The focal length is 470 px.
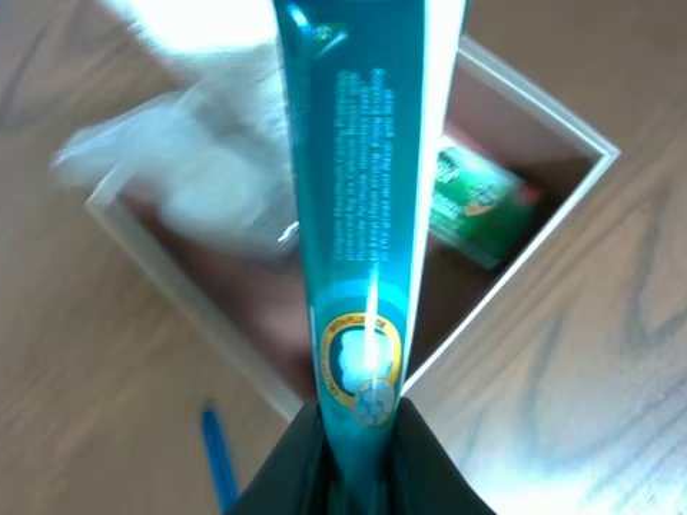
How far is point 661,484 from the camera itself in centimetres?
26.2

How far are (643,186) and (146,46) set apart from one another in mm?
385

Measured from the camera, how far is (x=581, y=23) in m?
0.327

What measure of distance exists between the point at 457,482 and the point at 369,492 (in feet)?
0.068

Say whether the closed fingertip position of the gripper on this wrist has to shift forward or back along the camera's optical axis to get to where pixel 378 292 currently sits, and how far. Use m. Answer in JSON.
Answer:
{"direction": "back", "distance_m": 0.031}

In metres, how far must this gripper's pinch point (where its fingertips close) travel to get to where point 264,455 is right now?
0.230

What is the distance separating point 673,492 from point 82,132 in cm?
47.2

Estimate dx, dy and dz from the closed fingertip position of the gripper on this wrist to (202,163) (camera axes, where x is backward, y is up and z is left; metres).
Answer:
(-0.103, 0.074, 0.060)

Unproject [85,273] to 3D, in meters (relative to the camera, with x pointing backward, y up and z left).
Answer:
(-0.343, -0.012, 0.191)

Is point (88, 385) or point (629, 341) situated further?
point (88, 385)

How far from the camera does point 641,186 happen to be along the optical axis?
0.298 metres

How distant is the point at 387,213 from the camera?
0.061 m

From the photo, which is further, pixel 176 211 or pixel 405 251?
pixel 176 211

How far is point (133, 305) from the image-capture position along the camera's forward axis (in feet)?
1.090

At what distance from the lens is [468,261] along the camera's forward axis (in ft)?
0.983

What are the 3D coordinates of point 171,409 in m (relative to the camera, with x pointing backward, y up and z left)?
(-0.313, -0.103, 0.116)

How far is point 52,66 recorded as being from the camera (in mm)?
386

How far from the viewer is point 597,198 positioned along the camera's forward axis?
0.301 metres

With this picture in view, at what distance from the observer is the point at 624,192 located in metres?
0.299

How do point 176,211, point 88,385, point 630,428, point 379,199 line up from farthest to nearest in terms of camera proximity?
point 88,385, point 630,428, point 176,211, point 379,199

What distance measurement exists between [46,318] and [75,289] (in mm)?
29

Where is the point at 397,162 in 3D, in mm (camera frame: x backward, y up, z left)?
(-59, 12, -7)

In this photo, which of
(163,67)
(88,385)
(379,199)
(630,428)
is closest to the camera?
(379,199)

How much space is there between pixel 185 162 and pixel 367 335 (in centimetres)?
15.3

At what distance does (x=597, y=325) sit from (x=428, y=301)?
0.105m

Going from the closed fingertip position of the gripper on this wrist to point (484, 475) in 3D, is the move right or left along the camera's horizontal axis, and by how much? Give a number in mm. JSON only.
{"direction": "right", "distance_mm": 85}

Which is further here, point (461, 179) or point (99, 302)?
point (99, 302)
